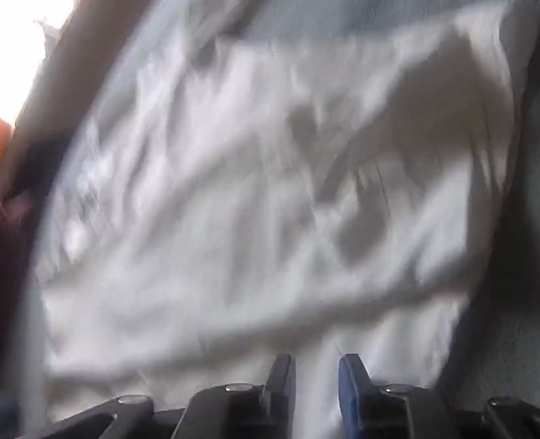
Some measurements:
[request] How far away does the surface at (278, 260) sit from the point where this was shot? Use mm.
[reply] 221mm
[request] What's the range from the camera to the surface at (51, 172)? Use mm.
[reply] 1127mm
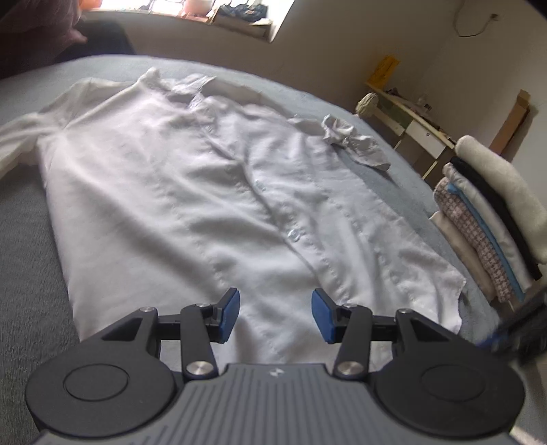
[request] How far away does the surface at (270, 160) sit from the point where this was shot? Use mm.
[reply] 338mm
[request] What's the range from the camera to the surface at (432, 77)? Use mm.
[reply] 1412mm
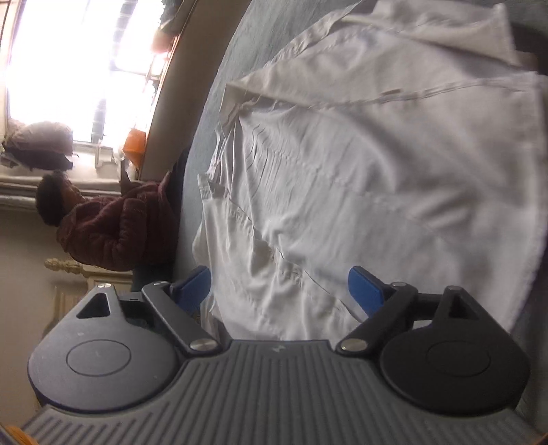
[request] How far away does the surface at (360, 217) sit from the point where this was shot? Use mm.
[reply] 226mm
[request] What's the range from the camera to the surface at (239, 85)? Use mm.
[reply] 418mm
